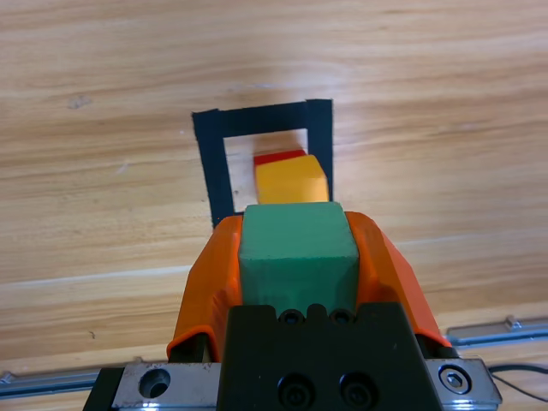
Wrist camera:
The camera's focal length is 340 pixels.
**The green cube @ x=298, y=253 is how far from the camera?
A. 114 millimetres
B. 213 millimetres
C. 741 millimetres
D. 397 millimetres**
A.

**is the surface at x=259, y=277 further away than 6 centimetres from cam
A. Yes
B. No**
A.

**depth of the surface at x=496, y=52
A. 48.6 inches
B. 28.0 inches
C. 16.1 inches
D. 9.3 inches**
D.

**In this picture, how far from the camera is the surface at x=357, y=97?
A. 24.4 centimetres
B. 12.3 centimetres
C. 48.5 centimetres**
A.

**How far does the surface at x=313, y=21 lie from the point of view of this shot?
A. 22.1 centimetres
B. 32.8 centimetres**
A.

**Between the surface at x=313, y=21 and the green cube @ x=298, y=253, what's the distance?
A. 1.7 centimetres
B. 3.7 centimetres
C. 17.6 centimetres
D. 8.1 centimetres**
C.

